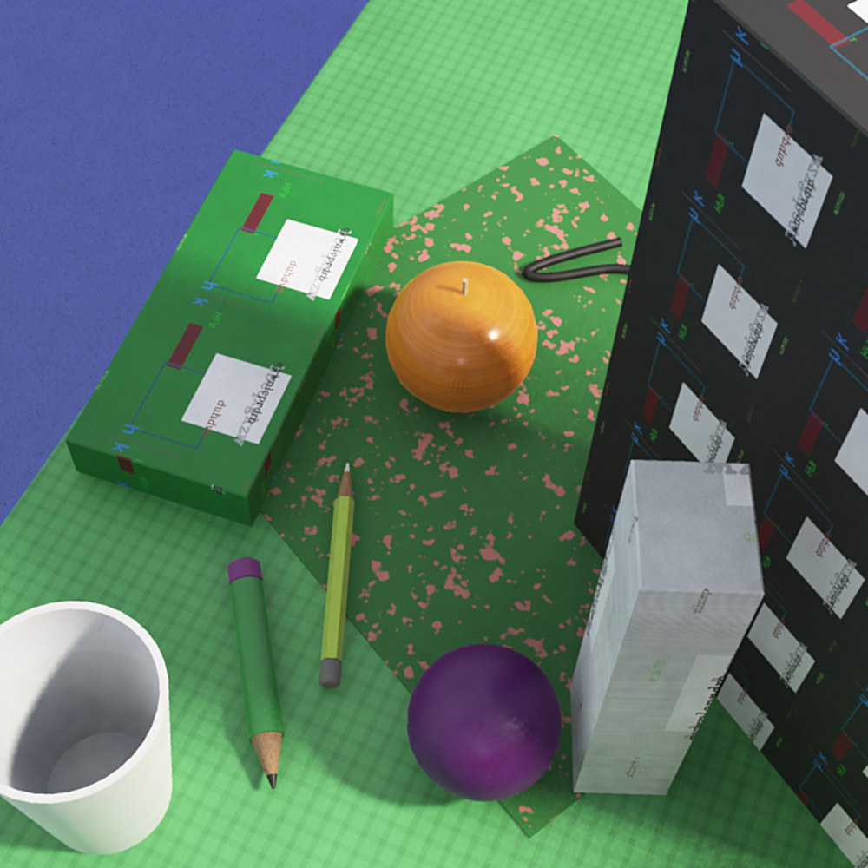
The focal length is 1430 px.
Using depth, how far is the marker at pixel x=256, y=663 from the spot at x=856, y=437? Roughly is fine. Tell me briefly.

Estimated: 29 centimeters.

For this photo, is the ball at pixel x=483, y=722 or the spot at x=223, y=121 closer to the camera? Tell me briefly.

The ball at pixel x=483, y=722, it seems.

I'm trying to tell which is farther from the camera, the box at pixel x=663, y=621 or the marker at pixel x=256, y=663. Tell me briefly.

the marker

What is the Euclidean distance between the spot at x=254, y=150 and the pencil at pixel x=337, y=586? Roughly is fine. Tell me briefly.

Around 154 centimeters.

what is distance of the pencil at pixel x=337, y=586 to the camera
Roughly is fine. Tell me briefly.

65 centimeters.

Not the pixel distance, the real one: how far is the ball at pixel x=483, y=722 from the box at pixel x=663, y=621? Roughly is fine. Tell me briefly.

About 12 centimeters apart.

